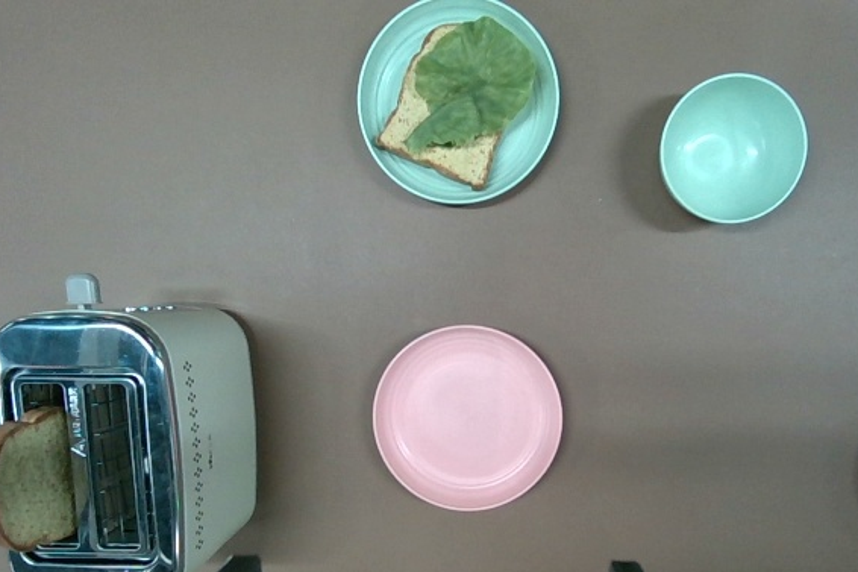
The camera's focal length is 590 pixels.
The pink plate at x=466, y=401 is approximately 200 mm in width.
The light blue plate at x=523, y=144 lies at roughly 590 mm from the camera.
